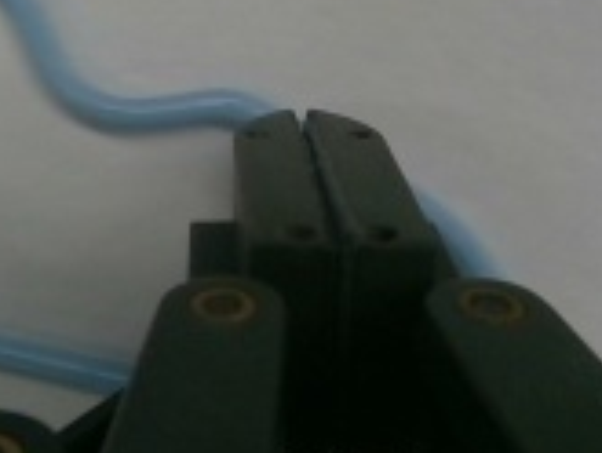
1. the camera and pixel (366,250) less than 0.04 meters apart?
No.
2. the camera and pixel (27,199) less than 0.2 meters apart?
Yes.
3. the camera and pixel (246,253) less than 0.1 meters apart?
Yes.
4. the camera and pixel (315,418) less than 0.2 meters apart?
Yes.
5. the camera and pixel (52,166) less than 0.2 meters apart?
Yes.
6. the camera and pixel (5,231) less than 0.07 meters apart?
No.
